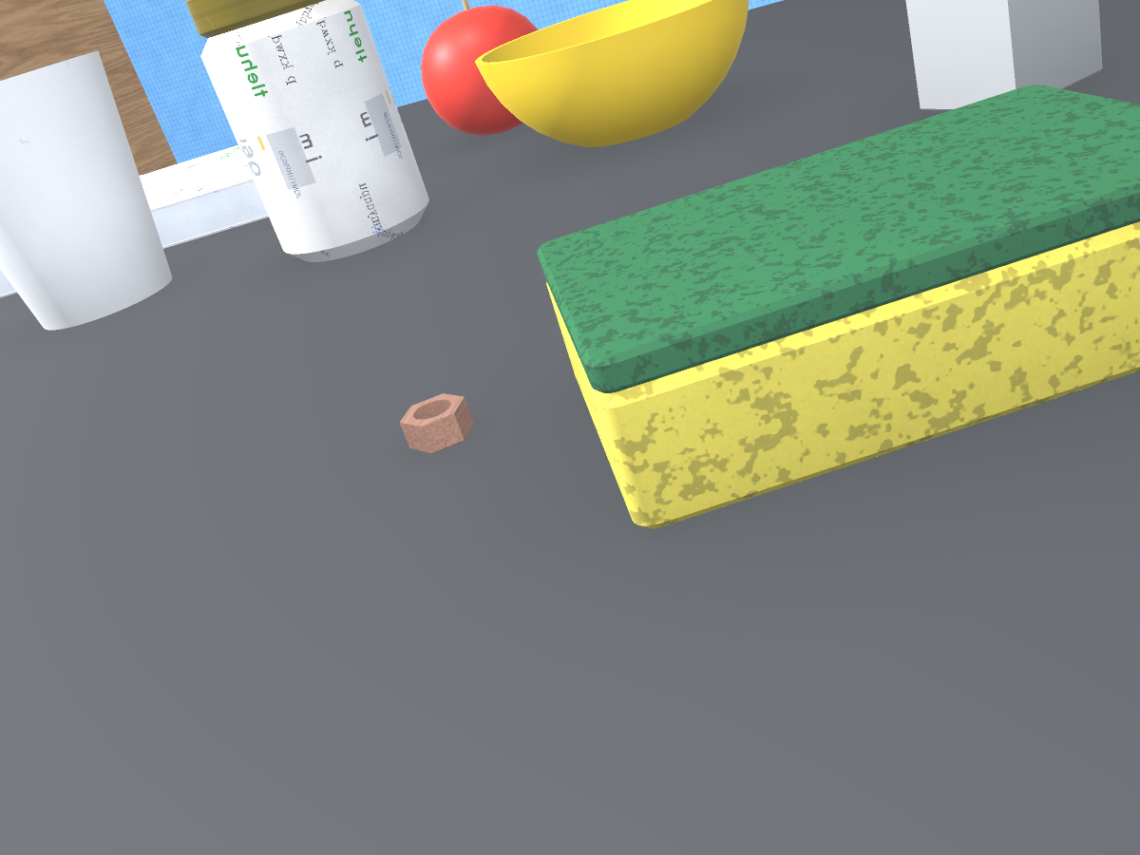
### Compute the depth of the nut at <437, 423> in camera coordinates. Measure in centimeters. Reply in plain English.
Roughly 21.5 cm from the viewpoint.

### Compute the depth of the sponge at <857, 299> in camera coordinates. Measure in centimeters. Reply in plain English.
Roughly 15.4 cm from the viewpoint.

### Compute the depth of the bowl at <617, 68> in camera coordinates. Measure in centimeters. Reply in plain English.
Roughly 39.1 cm from the viewpoint.

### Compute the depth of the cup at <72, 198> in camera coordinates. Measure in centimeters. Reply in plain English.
Roughly 40.1 cm from the viewpoint.

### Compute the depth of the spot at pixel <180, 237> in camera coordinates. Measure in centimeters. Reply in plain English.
Roughly 52.2 cm from the viewpoint.

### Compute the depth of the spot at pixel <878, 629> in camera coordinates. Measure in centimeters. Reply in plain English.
Roughly 13.3 cm from the viewpoint.

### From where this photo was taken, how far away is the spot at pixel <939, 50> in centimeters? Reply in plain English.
I'd say 32.7 cm.

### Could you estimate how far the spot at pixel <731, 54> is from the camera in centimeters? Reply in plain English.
Roughly 41.9 cm.

